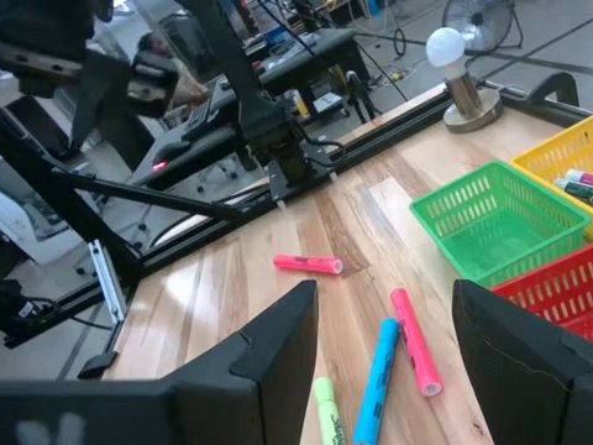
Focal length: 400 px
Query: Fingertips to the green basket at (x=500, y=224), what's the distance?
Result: 37.2 centimeters
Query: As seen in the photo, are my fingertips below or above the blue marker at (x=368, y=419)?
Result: above
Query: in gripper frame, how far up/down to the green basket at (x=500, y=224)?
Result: down: 10.0 centimeters
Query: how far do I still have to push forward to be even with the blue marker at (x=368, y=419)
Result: 14.3 centimeters
